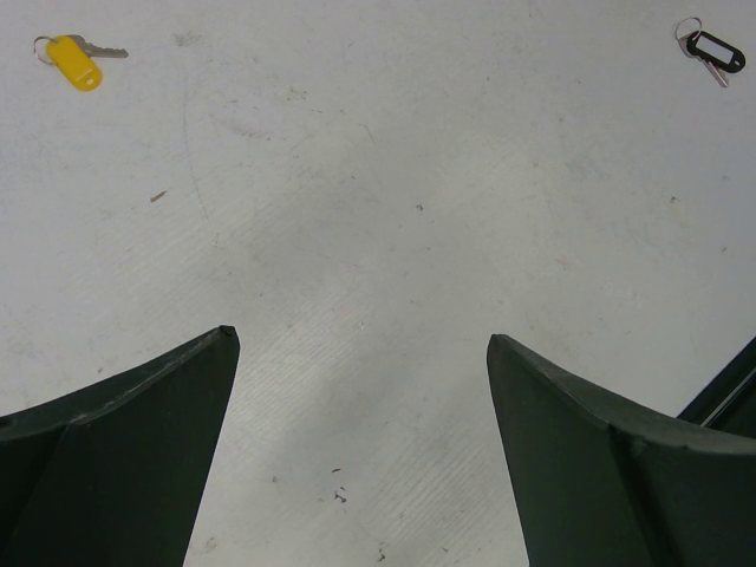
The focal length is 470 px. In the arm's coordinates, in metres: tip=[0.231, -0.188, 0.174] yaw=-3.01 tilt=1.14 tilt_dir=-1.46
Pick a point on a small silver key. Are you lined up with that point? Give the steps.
Small silver key: pixel (96, 52)
Going straight down, the gripper lands at: (358, 375)
Error right in the picture ≈ -0.204 m
Error up in the picture ≈ 0.234 m
Picture right, in the arm's axes = (cos(yaw), sin(yaw)) = (cos(-3.01), sin(-3.01)) = (-0.991, -0.131)
Picture up, in the arm's axes = (-sin(yaw), cos(yaw)) = (0.131, -0.991)
Move = error right × picture right + error up × picture up = -0.204 × (-0.991, -0.131) + 0.234 × (0.131, -0.991) = (0.233, -0.205) m
New position = tip + move = (0.231, -0.188) + (0.233, -0.205) = (0.464, -0.393) m
Length of the move = √(0.233² + (-0.205)²) = 0.310 m
Lined up (within 0.02 m)? 0.310 ≥ 0.02, so no
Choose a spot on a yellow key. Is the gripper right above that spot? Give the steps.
Yellow key: pixel (75, 64)
Going straight down, the gripper lands at: (358, 375)
Error right in the picture ≈ -0.216 m
Error up in the picture ≈ 0.221 m
Picture right, in the arm's axes = (cos(yaw), sin(yaw)) = (cos(-3.01), sin(-3.01)) = (-0.991, -0.131)
Picture up, in the arm's axes = (-sin(yaw), cos(yaw)) = (0.131, -0.991)
Move = error right × picture right + error up × picture up = -0.216 × (-0.991, -0.131) + 0.221 × (0.131, -0.991) = (0.243, -0.191) m
New position = tip + move = (0.231, -0.188) + (0.243, -0.191) = (0.474, -0.379) m
Length of the move = √(0.243² + (-0.191)²) = 0.309 m
Lined up (within 0.02 m)? 0.309 ≥ 0.02, so no
